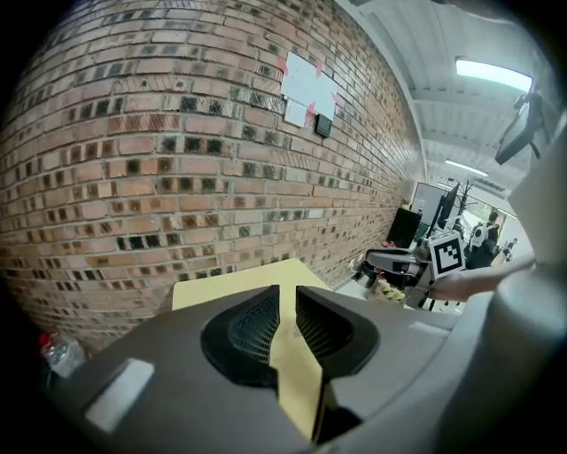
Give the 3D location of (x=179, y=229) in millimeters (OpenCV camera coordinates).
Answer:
(-350, 23, 380)

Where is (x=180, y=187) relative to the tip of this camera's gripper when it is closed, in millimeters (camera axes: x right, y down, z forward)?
(-324, -159, 229)

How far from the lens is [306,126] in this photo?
1.576 feet

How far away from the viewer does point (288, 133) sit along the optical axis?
45.6 centimetres

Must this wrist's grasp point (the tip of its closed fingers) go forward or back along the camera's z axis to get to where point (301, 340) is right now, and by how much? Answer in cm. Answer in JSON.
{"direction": "forward", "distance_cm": 21.7}

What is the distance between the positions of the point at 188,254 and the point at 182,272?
0.303 ft

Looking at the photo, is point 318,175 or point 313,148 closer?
point 313,148

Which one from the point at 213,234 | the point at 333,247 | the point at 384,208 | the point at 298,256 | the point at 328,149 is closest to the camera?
the point at 213,234

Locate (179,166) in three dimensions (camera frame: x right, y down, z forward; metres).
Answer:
(-0.307, -0.164, 0.316)

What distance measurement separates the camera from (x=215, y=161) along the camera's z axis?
370 mm

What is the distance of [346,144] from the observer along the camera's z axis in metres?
0.64

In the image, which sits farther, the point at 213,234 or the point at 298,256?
the point at 298,256

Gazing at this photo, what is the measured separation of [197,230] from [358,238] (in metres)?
1.28

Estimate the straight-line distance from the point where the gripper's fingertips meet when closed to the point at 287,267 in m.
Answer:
0.58

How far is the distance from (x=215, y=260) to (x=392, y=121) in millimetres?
1722

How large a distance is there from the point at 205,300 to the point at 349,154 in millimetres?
984

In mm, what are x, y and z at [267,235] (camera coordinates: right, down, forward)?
(-74, 58, 592)

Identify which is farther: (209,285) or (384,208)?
(384,208)

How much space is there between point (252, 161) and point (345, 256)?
1162mm

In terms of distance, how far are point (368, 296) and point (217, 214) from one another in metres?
1.78

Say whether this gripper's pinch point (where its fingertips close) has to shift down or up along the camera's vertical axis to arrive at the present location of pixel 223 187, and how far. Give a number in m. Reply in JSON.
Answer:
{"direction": "up", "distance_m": 0.169}

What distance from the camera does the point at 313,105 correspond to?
0.45 meters

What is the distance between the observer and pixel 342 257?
45.13 inches

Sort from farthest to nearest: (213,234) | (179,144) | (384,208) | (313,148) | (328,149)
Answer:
(384,208), (328,149), (313,148), (213,234), (179,144)

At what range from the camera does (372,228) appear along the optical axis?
1.34m

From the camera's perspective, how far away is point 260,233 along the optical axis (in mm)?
568

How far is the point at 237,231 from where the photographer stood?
1.661ft
